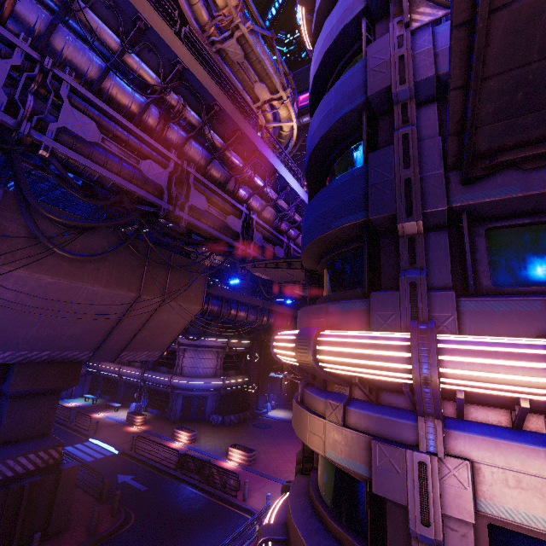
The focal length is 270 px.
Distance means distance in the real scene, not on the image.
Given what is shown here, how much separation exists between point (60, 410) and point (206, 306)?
24927 millimetres

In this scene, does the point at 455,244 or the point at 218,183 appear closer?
the point at 455,244

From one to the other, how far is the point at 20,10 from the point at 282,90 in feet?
40.1

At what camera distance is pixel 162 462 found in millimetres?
19969

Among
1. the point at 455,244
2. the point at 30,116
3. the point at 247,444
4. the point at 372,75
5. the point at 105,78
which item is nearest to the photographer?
the point at 455,244

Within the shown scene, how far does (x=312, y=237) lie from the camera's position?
7168 mm

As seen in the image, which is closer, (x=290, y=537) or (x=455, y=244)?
(x=455, y=244)

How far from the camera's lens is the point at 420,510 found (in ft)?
12.8

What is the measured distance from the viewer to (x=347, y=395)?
5355 mm

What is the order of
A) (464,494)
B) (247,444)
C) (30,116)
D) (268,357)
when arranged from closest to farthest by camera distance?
(464,494) < (30,116) < (247,444) < (268,357)

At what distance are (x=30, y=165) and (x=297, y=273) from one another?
36.3 feet

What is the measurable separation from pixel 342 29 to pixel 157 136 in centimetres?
777

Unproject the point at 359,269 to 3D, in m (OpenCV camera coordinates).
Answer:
(2.03, -0.09, 6.41)

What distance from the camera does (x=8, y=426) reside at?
11.8m

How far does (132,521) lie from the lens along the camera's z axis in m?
13.8

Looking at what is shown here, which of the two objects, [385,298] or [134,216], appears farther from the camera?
[134,216]

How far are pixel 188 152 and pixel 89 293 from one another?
7.61 m

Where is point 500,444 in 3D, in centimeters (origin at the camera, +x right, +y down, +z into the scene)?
(320, 241, 384)

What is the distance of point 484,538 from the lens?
13.4 feet

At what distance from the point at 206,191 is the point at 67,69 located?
6.40m

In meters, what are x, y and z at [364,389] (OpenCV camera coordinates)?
(1.58, 2.01, 4.71)

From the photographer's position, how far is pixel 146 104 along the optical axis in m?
10.2

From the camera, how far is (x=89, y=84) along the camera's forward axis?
909cm
